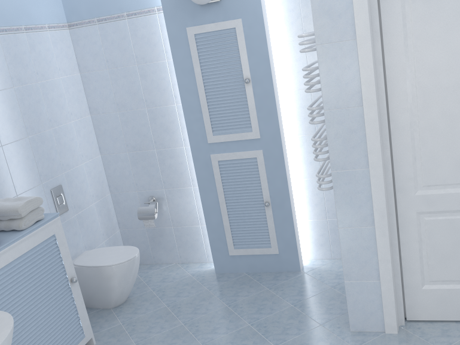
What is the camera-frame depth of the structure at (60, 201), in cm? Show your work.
Edges: (56, 186), (63, 213)
Actual size across the line of sight ≈ 19.9 cm
Apparent size = √((63 - 56)² + (213 - 186)²) = 28 px
Focal length ≈ 530 px
Distance = focal length × actual size / apparent size = 530 × 19.9 / 28 = 376.7 cm
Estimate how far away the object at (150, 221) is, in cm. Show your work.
Edges: (155, 209), (151, 227)
Actual size across the line of sight ≈ 15.7 cm
Apparent size = √((155 - 151)² + (227 - 209)²) = 18 px
Distance = focal length × actual size / apparent size = 530 × 15.7 / 18 = 462.3 cm
